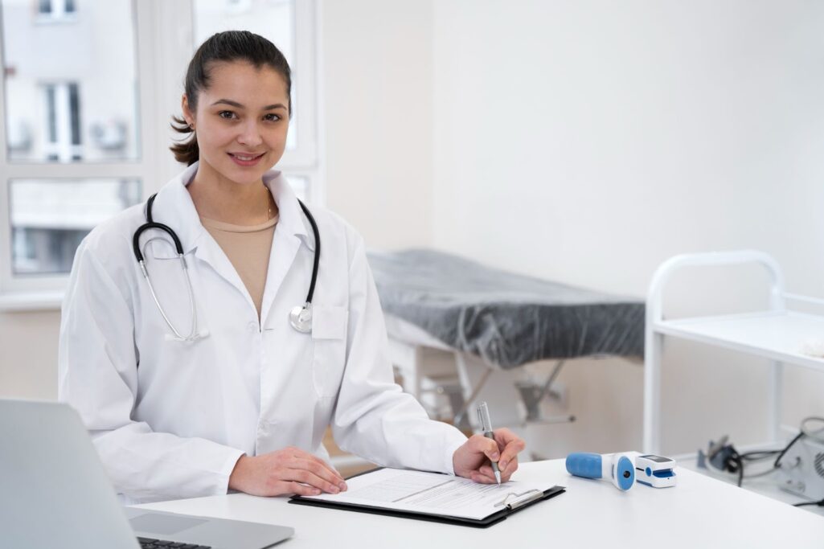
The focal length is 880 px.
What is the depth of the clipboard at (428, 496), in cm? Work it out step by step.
Endpoints: (291, 502), (564, 488)
True size ≈ 32.0 cm
Apparent size = √((564 - 291)² + (502 - 488)²) = 273 px
Distance from the camera = focal length · true size / apparent size = 880 · 32.0 / 273 = 103.2 cm
